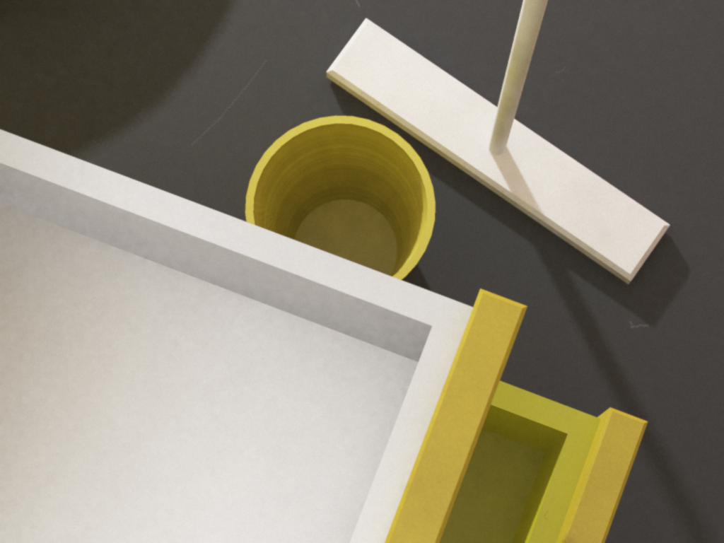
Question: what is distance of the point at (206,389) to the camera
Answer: 0.527 meters

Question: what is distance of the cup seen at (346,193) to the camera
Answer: 0.776 meters

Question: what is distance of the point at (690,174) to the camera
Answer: 0.788 meters

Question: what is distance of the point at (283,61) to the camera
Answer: 0.799 meters

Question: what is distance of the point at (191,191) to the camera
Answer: 0.789 meters

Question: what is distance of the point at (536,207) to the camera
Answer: 0.774 meters

